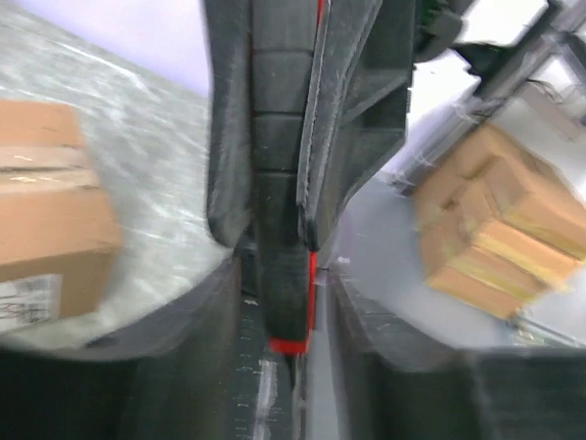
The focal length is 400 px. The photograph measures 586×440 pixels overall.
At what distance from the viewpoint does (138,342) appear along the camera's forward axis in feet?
0.247

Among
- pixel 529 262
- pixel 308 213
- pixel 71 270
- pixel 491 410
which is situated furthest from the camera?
pixel 529 262

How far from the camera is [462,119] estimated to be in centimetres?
65.9

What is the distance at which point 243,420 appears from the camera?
0.370m

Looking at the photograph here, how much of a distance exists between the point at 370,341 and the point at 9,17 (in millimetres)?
707

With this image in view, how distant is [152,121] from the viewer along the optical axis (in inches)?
22.50

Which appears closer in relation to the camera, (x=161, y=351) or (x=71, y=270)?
(x=161, y=351)

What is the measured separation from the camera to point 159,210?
1.570ft

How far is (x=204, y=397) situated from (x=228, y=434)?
0.306 meters

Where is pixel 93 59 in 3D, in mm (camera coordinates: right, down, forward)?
(-295, -237, 593)

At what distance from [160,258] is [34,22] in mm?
426

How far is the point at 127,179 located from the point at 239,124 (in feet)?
1.376

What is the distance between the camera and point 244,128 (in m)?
0.111

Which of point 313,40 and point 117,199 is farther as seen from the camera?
point 117,199

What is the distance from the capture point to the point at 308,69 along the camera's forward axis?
0.106m

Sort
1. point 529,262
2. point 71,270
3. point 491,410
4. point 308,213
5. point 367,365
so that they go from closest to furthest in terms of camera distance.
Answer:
point 491,410 → point 367,365 → point 308,213 → point 71,270 → point 529,262

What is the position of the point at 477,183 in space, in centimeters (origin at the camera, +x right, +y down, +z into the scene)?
(28.1, -5.5, 60.5)

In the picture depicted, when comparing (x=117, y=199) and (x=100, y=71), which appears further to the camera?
(x=100, y=71)

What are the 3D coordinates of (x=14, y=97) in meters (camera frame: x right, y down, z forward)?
(-0.332, -0.146, 0.480)

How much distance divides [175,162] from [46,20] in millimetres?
306

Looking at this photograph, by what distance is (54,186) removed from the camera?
12.26 inches

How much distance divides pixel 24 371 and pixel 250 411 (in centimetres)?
37.8

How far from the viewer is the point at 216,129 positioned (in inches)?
4.23
